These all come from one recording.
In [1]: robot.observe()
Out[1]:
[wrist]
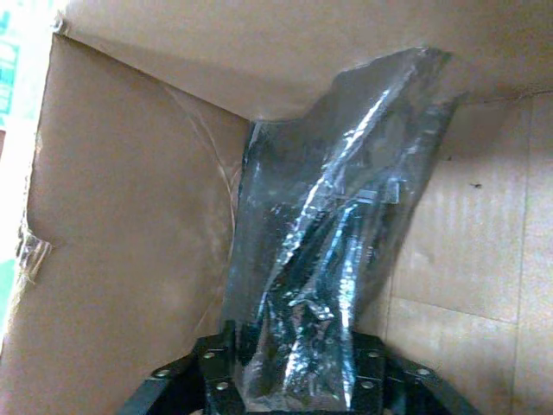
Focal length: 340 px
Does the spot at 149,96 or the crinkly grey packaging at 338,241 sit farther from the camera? spot at 149,96
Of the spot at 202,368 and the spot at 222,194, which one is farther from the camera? spot at 222,194
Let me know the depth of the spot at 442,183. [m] 0.170
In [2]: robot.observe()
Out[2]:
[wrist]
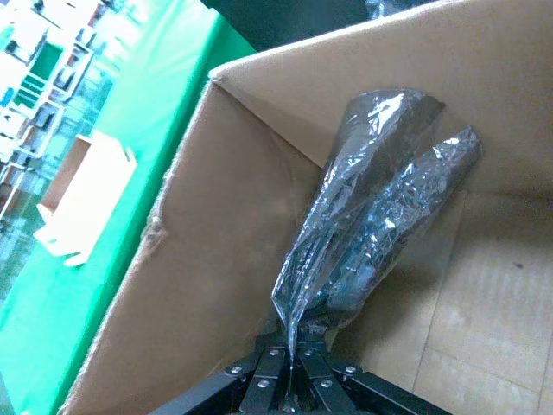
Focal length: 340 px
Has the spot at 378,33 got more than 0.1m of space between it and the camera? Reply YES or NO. YES
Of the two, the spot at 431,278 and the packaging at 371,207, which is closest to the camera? packaging at 371,207
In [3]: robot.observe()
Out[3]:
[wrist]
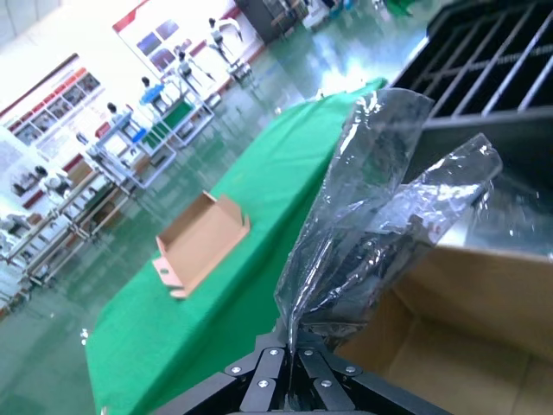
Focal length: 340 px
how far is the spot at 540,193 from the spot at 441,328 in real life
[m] 0.186
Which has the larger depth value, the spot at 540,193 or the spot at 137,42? spot at 137,42
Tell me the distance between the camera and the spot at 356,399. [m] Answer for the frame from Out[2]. 0.134
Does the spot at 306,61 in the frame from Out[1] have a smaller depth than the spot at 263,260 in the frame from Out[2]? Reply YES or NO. YES
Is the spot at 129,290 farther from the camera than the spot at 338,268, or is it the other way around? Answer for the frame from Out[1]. spot at 129,290
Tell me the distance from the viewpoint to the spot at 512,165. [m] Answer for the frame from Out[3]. 0.379
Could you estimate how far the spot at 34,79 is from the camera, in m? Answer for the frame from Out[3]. 6.260
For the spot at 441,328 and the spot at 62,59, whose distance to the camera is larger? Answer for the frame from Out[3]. spot at 62,59
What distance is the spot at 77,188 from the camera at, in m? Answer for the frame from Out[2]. 0.737
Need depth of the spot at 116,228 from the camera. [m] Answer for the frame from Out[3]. 5.699
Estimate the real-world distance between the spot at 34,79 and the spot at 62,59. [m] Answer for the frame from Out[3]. 0.629
